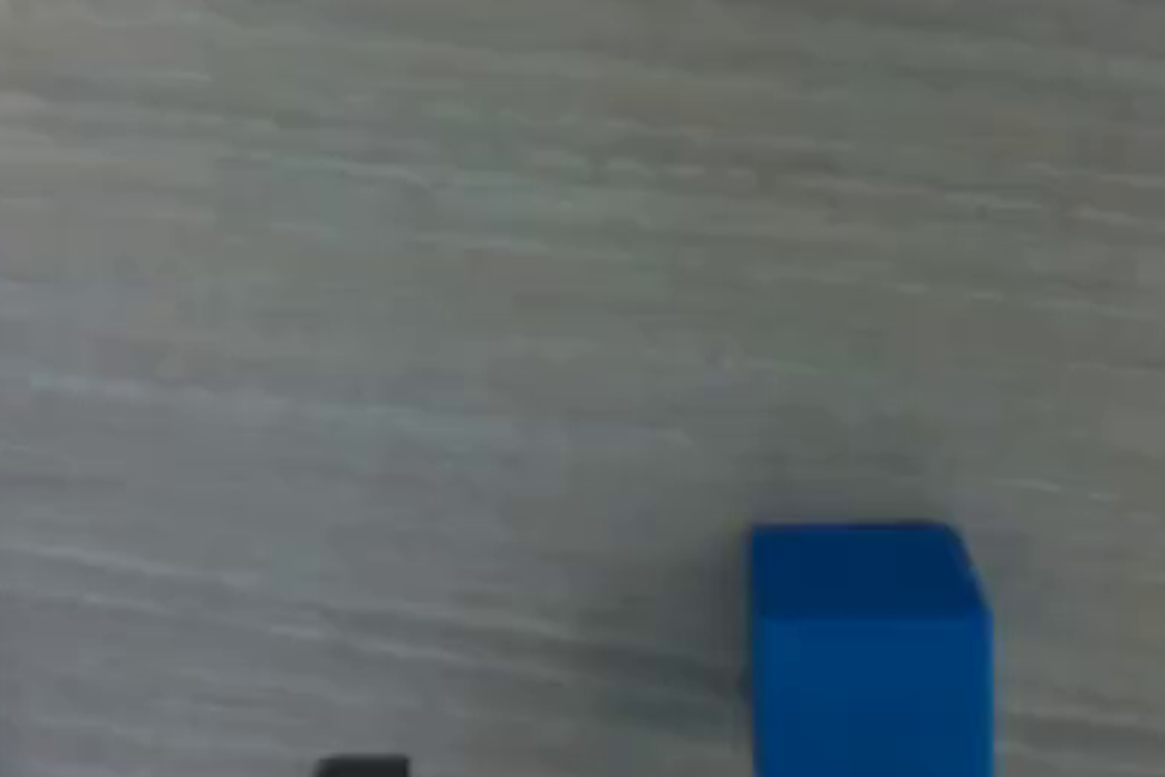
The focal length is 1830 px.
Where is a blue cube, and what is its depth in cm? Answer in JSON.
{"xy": [871, 630], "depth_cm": 19.7}
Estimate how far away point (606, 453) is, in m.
0.221
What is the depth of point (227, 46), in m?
0.212
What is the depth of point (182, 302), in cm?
21.9
